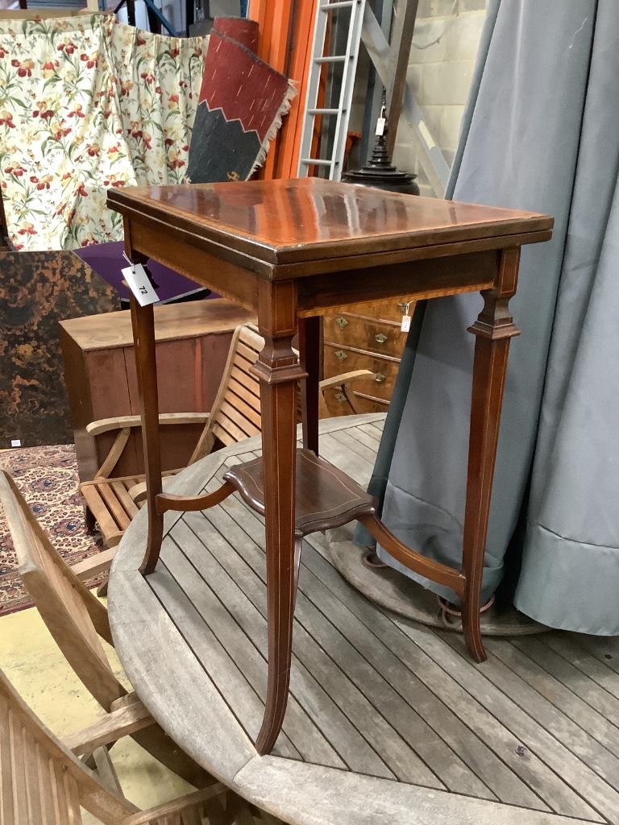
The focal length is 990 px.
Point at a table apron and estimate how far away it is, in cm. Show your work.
Pixel: (398, 281)
Edge pixels: (297, 296), (496, 267)
Span in the image = √((496 - 297)² + (296 - 267)²) = 201 px
Physical span ≈ 29.2 cm
Distance from the camera = focal length · physical span / span in the image = 990 · 29.2 / 201 = 143.8 cm
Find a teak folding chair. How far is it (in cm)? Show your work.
Pixel: (215, 433)
Edge pixels: (87, 505), (369, 371)
Span in the image = √((369 - 87)² + (505 - 371)²) = 312 px
Physical span ≈ 82.9 cm
Distance from the camera = focal length · physical span / span in the image = 990 · 82.9 / 312 = 263.0 cm
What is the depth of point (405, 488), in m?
1.779
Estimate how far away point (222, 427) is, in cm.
268.4
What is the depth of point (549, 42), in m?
1.511
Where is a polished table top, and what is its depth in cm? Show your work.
Pixel: (318, 217)
Edge pixels: (110, 207), (550, 227)
Span in the image = √((550 - 110)² + (227 - 207)²) = 440 px
Physical span ≈ 65.2 cm
Distance from the camera = focal length · physical span / span in the image = 990 · 65.2 / 440 = 146.7 cm
